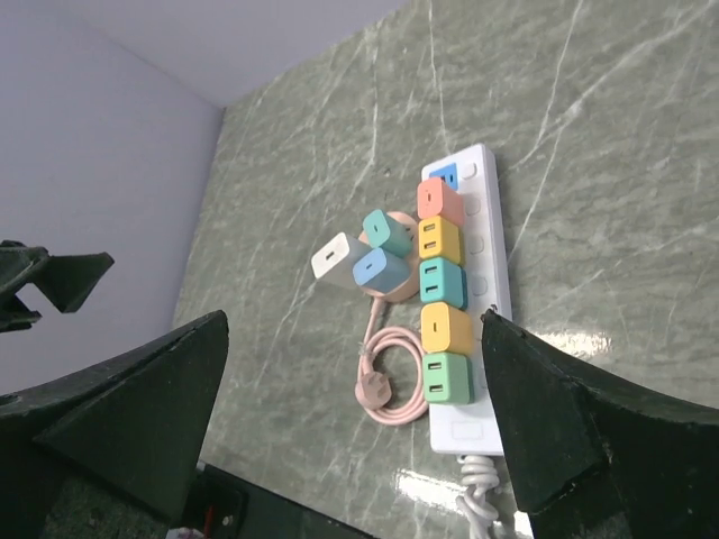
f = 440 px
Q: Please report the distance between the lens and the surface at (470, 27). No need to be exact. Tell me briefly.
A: 56 centimetres from the camera.
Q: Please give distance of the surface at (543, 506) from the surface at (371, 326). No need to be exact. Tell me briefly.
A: Just about 41 centimetres.
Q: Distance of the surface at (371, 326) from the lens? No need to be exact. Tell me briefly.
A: Estimated at 51 centimetres.
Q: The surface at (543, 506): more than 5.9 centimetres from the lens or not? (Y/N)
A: Y
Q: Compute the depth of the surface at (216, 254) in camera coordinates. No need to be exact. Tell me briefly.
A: About 82 centimetres from the camera.
